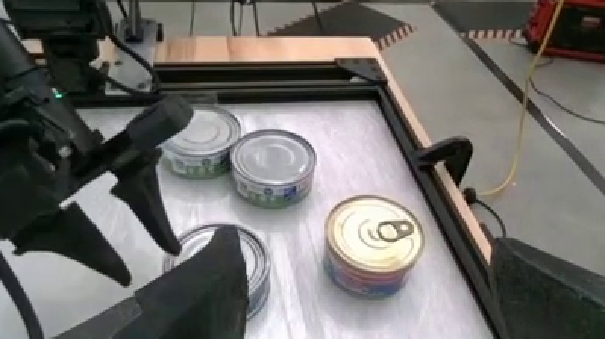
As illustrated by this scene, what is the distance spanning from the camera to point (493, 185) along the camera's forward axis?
1.837 m

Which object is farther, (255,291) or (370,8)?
(370,8)

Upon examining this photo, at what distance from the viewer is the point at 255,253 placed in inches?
16.31

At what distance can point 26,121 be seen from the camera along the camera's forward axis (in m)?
0.283

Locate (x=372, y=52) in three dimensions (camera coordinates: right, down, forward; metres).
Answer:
(0.104, -0.173, 0.717)

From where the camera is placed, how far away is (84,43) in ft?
1.808

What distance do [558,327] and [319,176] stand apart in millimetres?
456

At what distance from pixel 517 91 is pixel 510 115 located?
0.230 m

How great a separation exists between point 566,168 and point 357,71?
5.393 ft

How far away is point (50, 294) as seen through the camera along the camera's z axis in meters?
0.403

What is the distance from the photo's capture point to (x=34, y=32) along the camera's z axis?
52.0 centimetres

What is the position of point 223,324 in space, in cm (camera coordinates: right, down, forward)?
(-1.3, 2.7, 8.5)

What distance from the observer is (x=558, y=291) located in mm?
77

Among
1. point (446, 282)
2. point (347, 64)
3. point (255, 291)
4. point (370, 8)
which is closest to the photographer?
point (255, 291)

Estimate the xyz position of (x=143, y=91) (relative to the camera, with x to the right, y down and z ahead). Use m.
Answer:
(-0.188, -0.093, 0.592)

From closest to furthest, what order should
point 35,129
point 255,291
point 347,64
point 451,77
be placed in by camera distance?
point 35,129 < point 255,291 < point 347,64 < point 451,77

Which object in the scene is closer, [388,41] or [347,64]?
[347,64]

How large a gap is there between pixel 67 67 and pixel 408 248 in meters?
0.421

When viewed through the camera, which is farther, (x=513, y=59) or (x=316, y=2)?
(x=316, y=2)

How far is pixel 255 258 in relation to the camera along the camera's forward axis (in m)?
0.411

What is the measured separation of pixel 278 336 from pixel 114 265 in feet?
0.444

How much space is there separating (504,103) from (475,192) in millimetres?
695

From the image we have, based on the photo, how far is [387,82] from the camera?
0.650m
